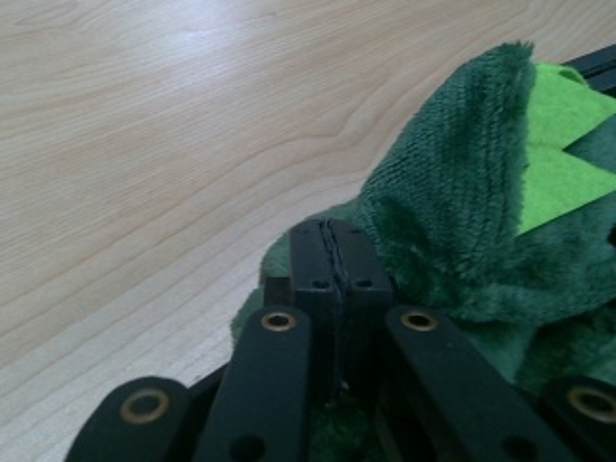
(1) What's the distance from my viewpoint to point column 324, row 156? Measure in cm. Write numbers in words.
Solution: Twenty-one centimetres.
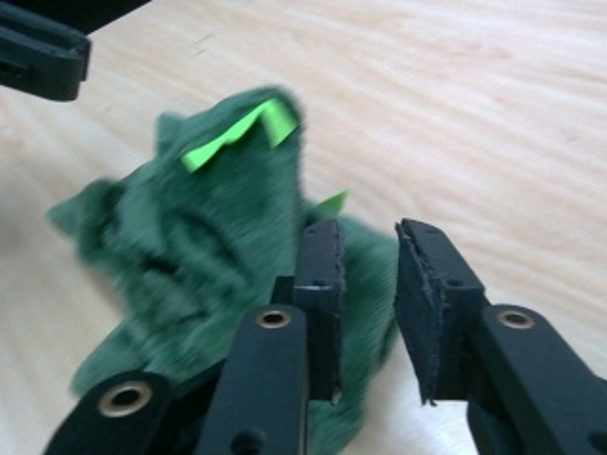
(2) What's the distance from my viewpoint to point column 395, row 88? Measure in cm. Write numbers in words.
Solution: Thirty centimetres.
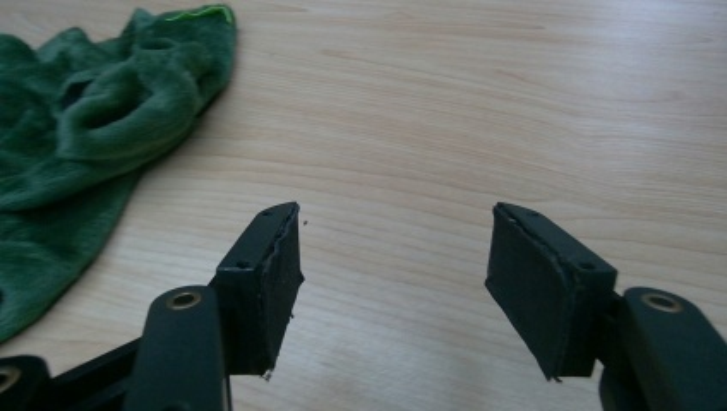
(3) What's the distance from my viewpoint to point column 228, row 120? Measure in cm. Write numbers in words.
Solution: Twenty-two centimetres.
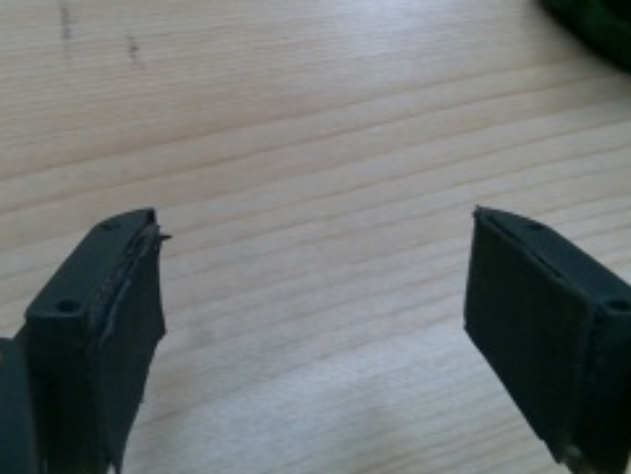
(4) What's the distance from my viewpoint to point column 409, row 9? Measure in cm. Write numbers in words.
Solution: Twenty-one centimetres.
